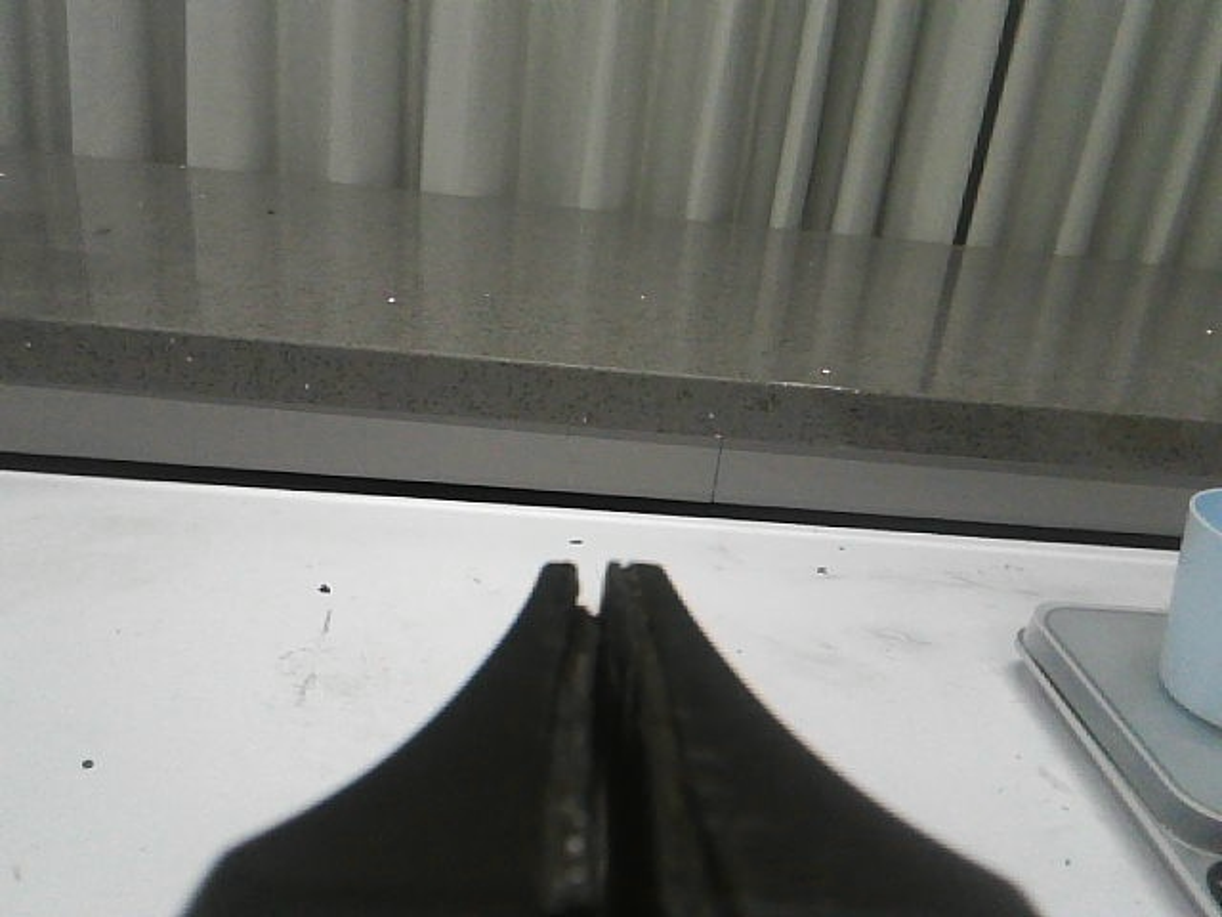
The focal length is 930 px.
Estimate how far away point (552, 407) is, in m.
0.574
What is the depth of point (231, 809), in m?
0.343
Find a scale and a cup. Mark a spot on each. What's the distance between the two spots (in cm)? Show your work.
Scale: pixel (1093, 658), depth ≈ 42.8 cm
Cup: pixel (1190, 667), depth ≈ 38.9 cm
Offset across the image ≈ 2.1 cm
Depth offset = 42.8 − 38.9 = 3.9 cm
Total distance = √(offset across the image² + depth offset²) = √(2.1² + 3.9²) = 4.4 cm
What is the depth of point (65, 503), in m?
0.541
